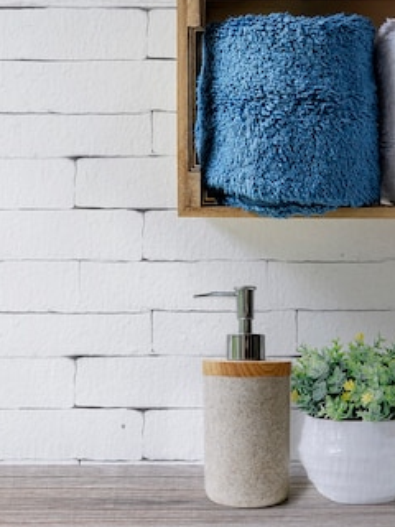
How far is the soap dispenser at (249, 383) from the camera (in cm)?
113.0
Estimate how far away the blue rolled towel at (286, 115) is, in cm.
115.8
